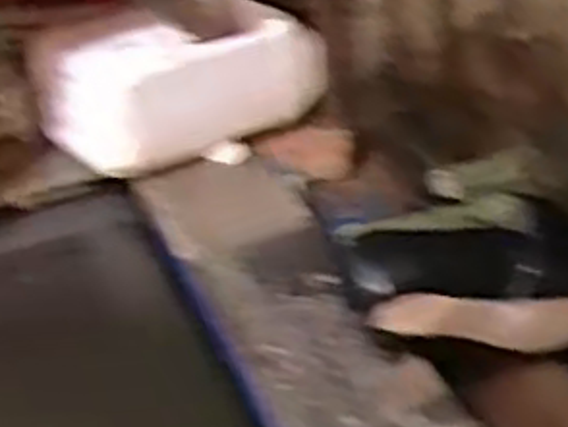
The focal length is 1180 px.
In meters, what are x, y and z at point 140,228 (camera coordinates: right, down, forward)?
(-0.137, 0.015, 1.129)

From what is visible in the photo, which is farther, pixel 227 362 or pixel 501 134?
pixel 501 134

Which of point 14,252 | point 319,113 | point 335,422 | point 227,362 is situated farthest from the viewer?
point 319,113

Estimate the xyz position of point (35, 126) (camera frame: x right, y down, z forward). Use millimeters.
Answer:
(-263, -92, 1252)

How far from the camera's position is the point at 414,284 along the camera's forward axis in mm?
907

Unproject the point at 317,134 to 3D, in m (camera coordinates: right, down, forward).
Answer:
(0.036, -0.084, 1.244)

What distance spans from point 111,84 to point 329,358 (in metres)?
0.38

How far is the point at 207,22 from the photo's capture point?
127.9 cm

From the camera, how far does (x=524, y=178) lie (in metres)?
1.07

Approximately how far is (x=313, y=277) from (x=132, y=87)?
0.27 m

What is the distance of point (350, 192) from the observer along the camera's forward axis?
50.04 inches

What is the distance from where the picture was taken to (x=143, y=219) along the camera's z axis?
1.14 m

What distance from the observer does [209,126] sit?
1.21m

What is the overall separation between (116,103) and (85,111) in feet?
0.13

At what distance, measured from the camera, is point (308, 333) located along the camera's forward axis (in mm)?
954

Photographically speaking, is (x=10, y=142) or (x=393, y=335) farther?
(x=10, y=142)

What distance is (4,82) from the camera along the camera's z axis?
1236 millimetres

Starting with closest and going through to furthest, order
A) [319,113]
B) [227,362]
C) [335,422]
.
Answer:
[335,422]
[227,362]
[319,113]

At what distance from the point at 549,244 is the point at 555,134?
0.23 metres

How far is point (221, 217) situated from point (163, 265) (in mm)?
97

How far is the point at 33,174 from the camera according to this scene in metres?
1.17

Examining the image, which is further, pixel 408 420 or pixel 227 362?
pixel 227 362

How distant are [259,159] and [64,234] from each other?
9.02 inches
